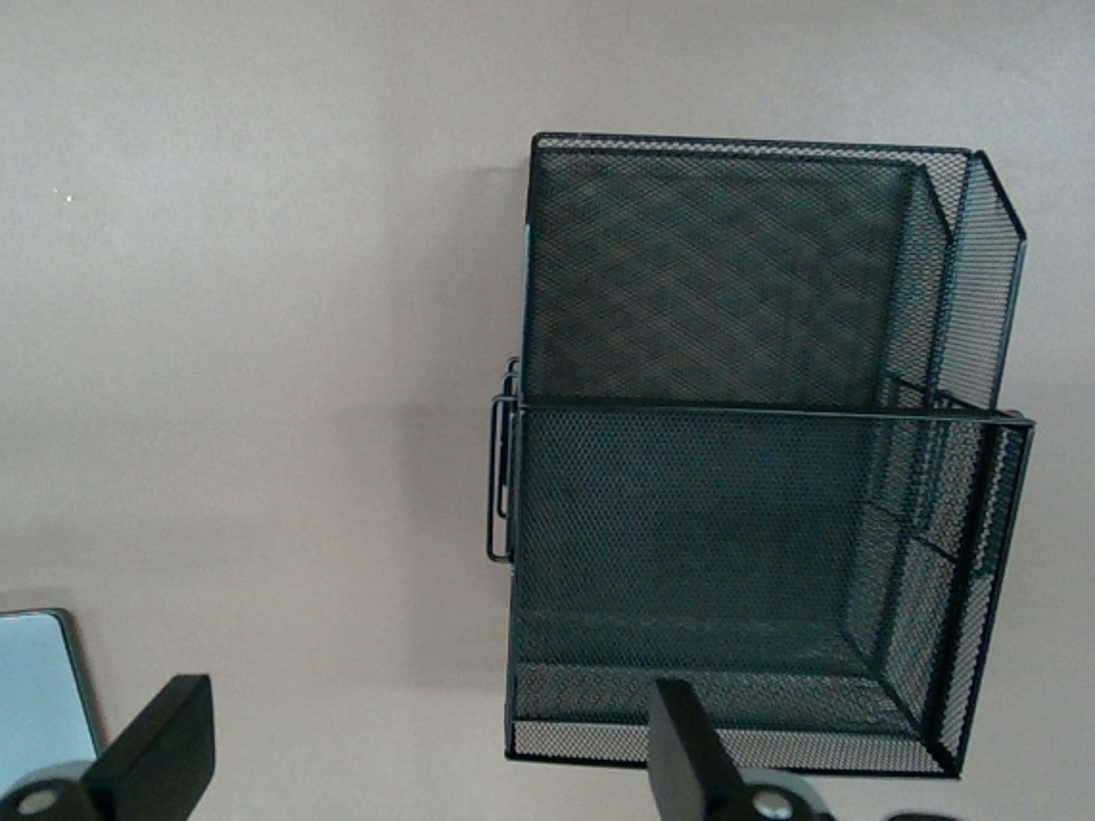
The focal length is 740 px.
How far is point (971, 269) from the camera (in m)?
0.397
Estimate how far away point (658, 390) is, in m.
0.505
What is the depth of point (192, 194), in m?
0.487
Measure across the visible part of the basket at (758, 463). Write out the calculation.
Real span: about 26.5 cm
Edges: (493, 445), (1022, 466)
Apparent span = sqrt((1022 - 493)^2 + (466 - 445)^2) = 529 px
